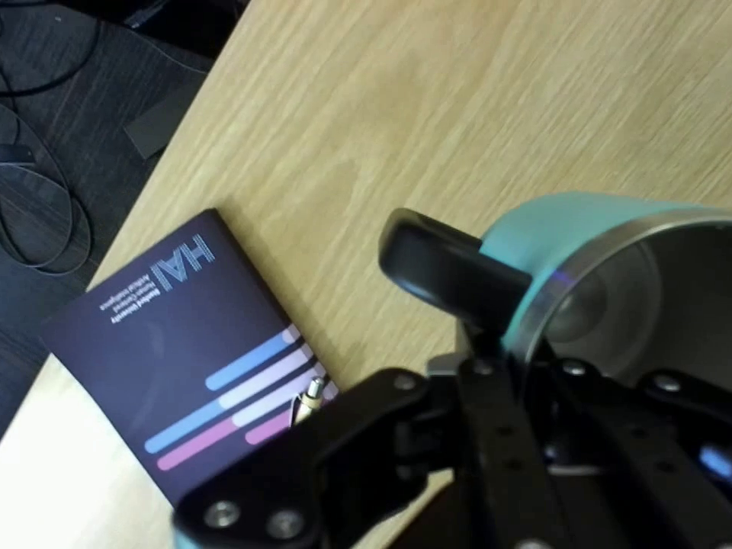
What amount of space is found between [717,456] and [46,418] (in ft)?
1.305

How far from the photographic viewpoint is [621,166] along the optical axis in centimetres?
28.4

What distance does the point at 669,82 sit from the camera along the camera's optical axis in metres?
0.271

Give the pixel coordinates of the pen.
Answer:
(307, 400)

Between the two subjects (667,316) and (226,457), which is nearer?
(667,316)

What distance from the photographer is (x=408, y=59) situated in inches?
11.43

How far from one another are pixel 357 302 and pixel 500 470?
0.799 feet

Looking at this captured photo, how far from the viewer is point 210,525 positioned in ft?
0.270

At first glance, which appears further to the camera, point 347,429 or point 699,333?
point 699,333

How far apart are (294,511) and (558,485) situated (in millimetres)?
43

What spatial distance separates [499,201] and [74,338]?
26.4cm

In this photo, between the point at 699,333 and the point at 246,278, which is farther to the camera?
the point at 246,278

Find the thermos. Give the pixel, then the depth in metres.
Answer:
(573,218), 0.157 metres

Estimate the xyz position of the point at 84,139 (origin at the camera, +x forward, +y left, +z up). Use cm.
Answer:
(119.8, 58.1, 28.1)

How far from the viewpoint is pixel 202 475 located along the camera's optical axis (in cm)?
36.0

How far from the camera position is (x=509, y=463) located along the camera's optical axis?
8.7 centimetres

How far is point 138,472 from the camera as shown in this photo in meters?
0.382

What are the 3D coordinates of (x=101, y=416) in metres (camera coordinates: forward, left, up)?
(0.376, 0.172, -0.093)

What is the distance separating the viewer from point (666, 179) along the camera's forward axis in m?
0.282
